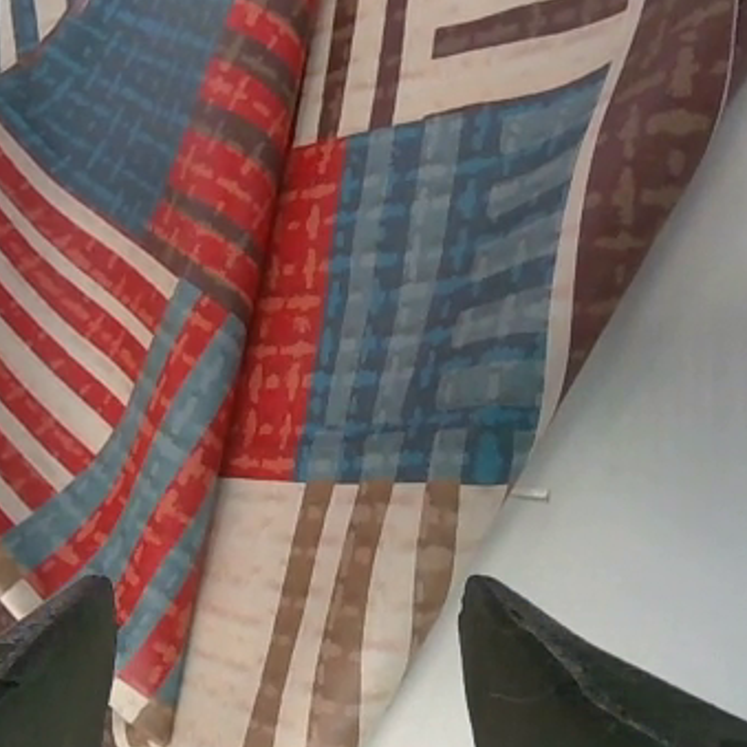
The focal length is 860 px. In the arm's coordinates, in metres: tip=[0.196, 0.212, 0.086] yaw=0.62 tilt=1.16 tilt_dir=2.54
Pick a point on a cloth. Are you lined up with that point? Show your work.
Cloth: pixel (172, 395)
Where the gripper would land if lowered vertically: (483, 597)
Offset right in the picture ~ -0.091 m
Offset up in the picture ~ 0.061 m
Picture right, in the arm's axes = (cos(yaw), sin(yaw)) = (cos(0.62), sin(0.62)) = (0.814, 0.581)
Picture up, in the arm's axes = (-sin(yaw), cos(yaw)) = (-0.581, 0.814)
Move = offset right * picture right + offset up * picture up = -0.091 * (0.814, 0.581) + 0.061 * (-0.581, 0.814) = (-0.110, -0.003) m
New position = tip + move = (0.196, 0.212) + (-0.110, -0.003) = (0.086, 0.209) m
Distance to move = sqrt((-0.110)**2 + (-0.003)**2) = 0.110 m
Lined up (within 0.02 m)? 0.110 >= 0.02, so no
